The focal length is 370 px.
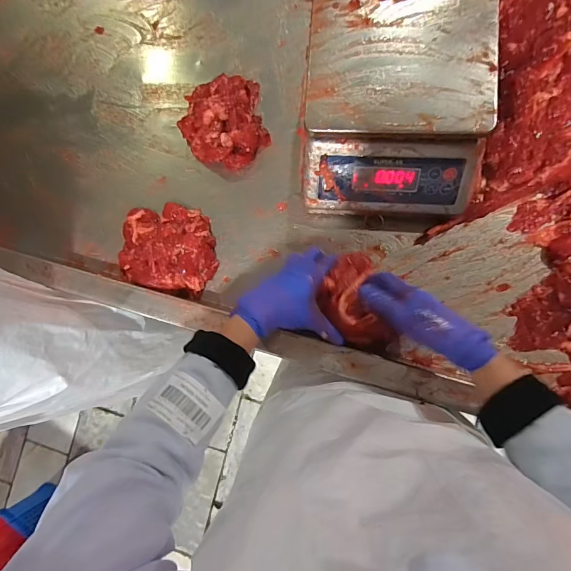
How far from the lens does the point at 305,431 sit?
30.2 centimetres

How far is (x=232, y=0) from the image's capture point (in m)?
0.618

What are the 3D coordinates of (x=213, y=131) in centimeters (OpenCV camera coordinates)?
(-10.7, -22.6, 54.5)

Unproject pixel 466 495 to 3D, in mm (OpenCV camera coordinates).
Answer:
(105, 122, 214)

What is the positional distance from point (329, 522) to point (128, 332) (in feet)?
1.831

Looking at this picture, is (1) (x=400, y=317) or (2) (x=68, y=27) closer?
(1) (x=400, y=317)

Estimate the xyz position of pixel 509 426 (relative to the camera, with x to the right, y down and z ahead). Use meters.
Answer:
(0.214, 0.135, 0.356)

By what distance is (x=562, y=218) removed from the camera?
519 millimetres

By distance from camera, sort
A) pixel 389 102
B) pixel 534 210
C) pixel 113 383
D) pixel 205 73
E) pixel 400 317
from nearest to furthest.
1. pixel 400 317
2. pixel 389 102
3. pixel 534 210
4. pixel 205 73
5. pixel 113 383

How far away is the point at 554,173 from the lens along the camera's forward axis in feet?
1.672

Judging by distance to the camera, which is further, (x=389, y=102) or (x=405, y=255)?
(x=405, y=255)

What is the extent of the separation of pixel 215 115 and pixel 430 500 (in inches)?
21.35

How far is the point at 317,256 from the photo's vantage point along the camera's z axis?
0.504m

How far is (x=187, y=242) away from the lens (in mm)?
538

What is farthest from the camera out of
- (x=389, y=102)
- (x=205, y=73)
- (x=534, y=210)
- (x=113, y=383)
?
(x=113, y=383)

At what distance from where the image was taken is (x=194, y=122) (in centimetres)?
56.1

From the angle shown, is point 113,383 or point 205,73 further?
point 113,383

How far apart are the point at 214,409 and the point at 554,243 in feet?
1.627

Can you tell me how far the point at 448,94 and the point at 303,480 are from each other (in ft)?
1.470

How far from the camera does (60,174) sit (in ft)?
1.995

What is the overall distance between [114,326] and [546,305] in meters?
0.654

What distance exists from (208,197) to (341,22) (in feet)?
0.958

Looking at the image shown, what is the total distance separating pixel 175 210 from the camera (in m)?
0.566
